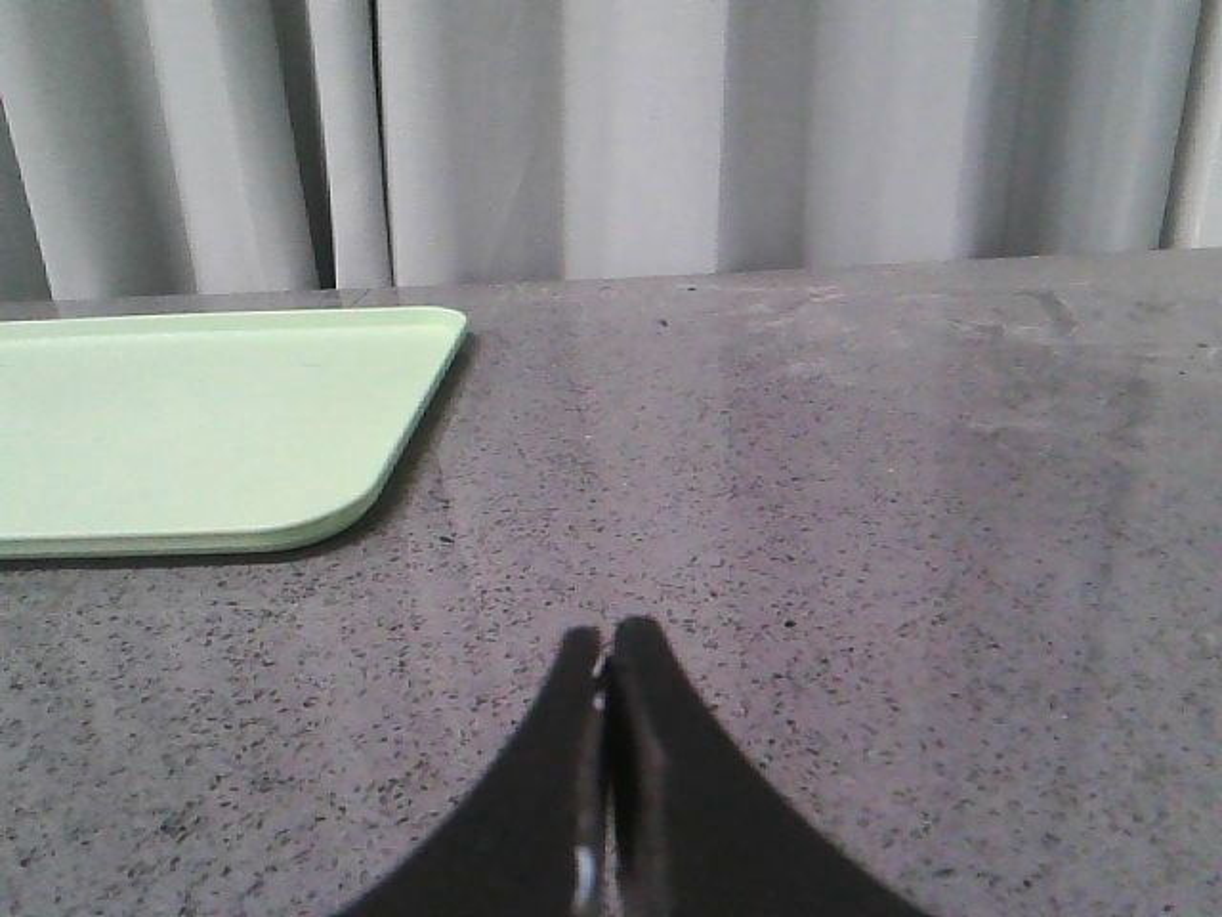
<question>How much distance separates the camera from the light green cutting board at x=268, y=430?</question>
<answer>Approximately 422 millimetres.</answer>
